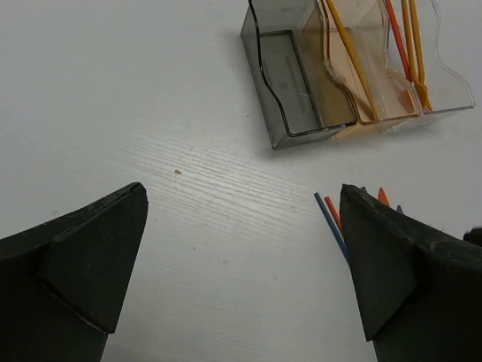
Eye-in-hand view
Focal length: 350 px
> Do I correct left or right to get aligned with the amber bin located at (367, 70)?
right
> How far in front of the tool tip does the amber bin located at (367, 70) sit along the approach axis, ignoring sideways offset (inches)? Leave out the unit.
11.4
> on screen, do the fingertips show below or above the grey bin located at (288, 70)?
below
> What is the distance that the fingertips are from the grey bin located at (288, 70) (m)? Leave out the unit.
0.307
